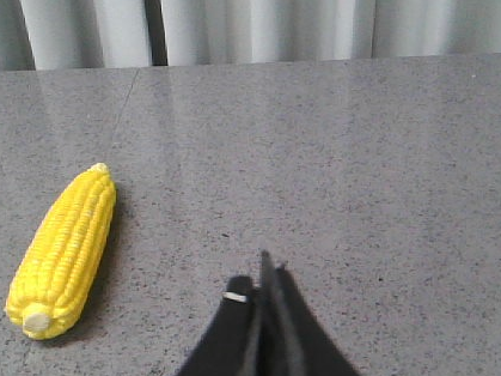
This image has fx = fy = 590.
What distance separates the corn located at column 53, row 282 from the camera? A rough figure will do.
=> The corn located at column 53, row 282 sits about 37cm away.
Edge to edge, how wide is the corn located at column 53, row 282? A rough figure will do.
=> Close to 5cm.
